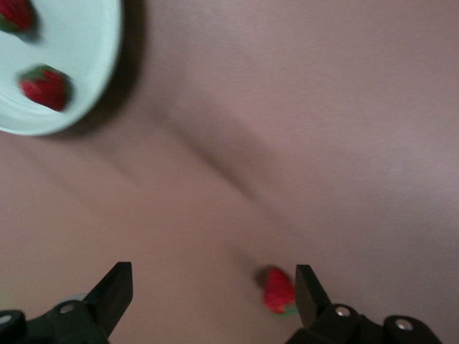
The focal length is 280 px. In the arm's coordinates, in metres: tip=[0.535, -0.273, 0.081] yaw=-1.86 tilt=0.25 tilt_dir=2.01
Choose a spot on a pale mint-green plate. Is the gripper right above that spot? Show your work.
Pale mint-green plate: at (79, 39)
Spot straight below the gripper: (237, 221)
Offset right in the picture ≈ -0.128 m
Offset up in the picture ≈ 0.155 m
Picture right, in the arm's axes = (cos(yaw), sin(yaw)) = (cos(-1.86), sin(-1.86)) = (-0.285, -0.958)
Picture up, in the arm's axes = (-sin(yaw), cos(yaw)) = (0.958, -0.285)
Move = offset right * picture right + offset up * picture up = -0.128 * (-0.285, -0.958) + 0.155 * (0.958, -0.285) = (0.185, 0.078) m
New position = tip + move = (0.535, -0.273) + (0.185, 0.078) = (0.720, -0.195) m
Distance to move = sqrt(0.185^2 + 0.078^2) = 0.201 m
Lined up (within 0.02 m)? 0.201 >= 0.02, so no
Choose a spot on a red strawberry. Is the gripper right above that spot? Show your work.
Red strawberry: at (280, 290)
Spot straight below the gripper: (237, 221)
Offset right in the picture ≈ 0.038 m
Offset up in the picture ≈ -0.057 m
Picture right, in the arm's axes = (cos(yaw), sin(yaw)) = (cos(-1.86), sin(-1.86)) = (-0.285, -0.958)
Picture up, in the arm's axes = (-sin(yaw), cos(yaw)) = (0.958, -0.285)
Move = offset right * picture right + offset up * picture up = 0.038 * (-0.285, -0.958) + (-0.057) * (0.958, -0.285) = (-0.065, -0.020) m
New position = tip + move = (0.535, -0.273) + (-0.065, -0.020) = (0.470, -0.293) m
Distance to move = sqrt((-0.065)^2 + (-0.020)^2) = 0.068 m
Lined up (within 0.02 m)? 0.068 >= 0.02, so no
